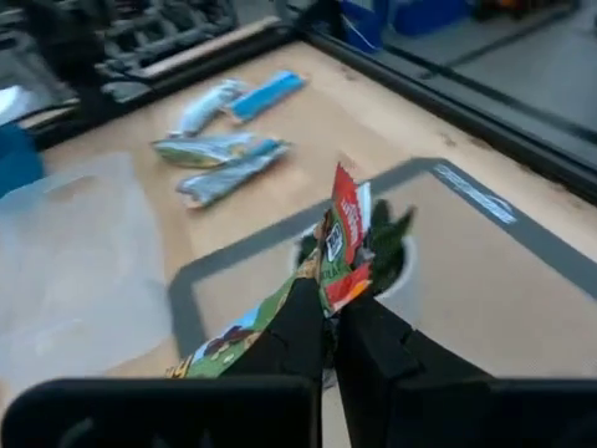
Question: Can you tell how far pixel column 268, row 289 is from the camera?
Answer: I'd estimate 335 millimetres.

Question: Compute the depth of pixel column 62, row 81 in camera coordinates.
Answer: About 603 millimetres from the camera.

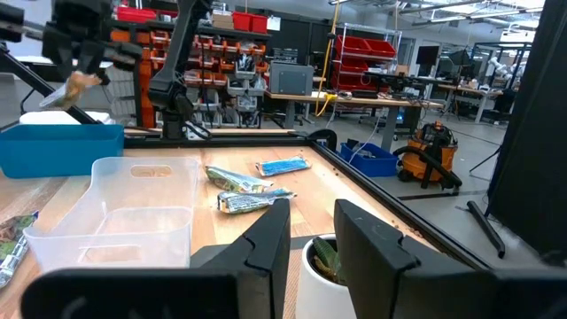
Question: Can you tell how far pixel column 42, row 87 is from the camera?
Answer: I'd estimate 592 millimetres.

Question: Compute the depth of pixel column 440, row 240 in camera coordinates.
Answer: About 409 millimetres from the camera.

